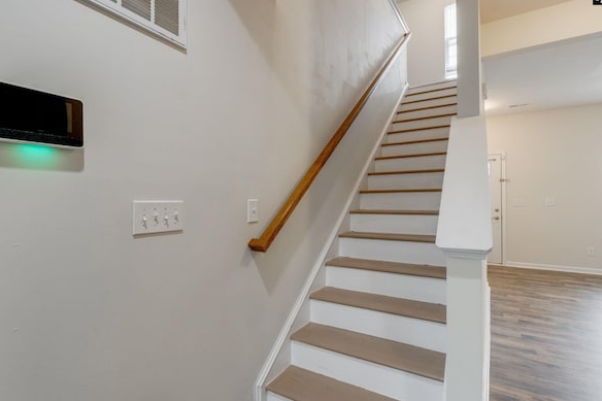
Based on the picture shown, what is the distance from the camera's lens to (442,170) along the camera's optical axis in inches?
103

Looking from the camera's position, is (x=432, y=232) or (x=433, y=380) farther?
(x=432, y=232)

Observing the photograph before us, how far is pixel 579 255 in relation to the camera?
5065 mm

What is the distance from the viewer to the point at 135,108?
104 centimetres

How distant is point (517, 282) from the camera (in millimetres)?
4487

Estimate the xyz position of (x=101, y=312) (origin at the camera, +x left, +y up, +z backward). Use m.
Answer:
(0.63, -0.36, -0.94)

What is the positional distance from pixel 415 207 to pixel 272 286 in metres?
1.48

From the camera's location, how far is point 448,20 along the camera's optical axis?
18.6 feet

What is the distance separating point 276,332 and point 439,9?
643 centimetres

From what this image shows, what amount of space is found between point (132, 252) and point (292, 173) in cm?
105

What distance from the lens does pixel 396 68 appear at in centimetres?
417

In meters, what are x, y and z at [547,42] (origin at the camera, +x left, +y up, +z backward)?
(-2.36, 1.51, -3.03)

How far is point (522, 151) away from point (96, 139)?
6.47m

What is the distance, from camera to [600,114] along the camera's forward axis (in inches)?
197

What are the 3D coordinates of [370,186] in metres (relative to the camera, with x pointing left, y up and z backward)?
(-0.68, 0.14, -3.02)

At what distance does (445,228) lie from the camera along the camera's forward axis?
45.9 inches

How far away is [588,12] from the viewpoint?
285 centimetres

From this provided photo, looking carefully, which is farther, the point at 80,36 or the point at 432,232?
the point at 432,232

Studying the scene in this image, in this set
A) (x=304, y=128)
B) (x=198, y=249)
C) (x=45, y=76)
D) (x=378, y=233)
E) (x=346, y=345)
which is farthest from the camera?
(x=378, y=233)

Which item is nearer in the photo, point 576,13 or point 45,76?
point 45,76

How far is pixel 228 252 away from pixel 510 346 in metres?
2.62

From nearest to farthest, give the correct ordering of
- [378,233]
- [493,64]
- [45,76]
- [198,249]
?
[45,76]
[198,249]
[378,233]
[493,64]

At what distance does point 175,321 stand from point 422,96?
4.46 meters
